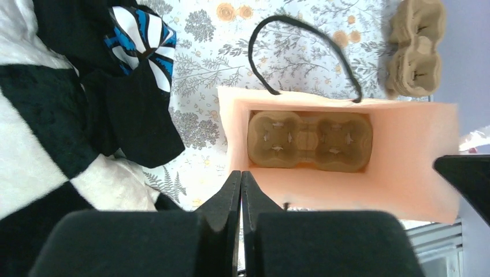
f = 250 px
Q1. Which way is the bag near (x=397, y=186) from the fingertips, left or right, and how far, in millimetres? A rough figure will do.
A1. right by 163 millimetres

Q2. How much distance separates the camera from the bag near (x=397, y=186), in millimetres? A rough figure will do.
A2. 262 millimetres

